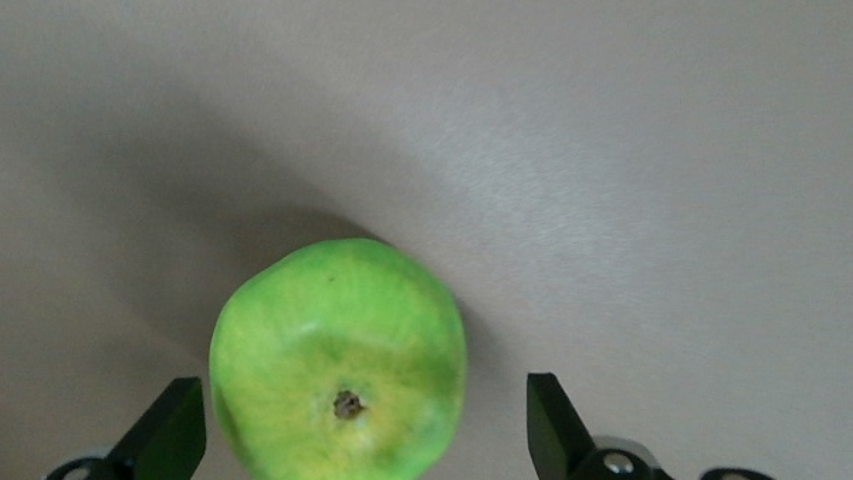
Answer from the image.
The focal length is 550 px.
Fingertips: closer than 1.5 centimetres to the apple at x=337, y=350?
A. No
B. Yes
A. No
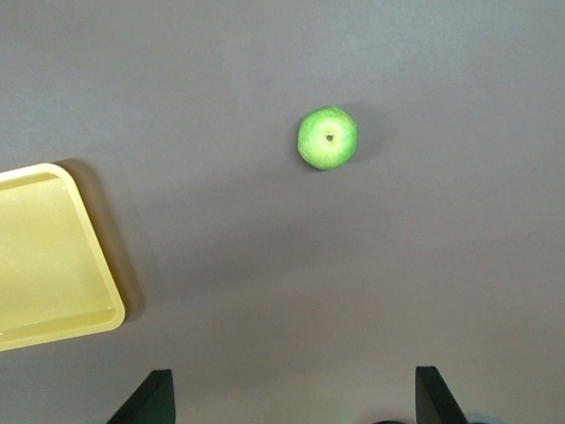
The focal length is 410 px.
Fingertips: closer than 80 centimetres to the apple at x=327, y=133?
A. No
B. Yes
B. Yes
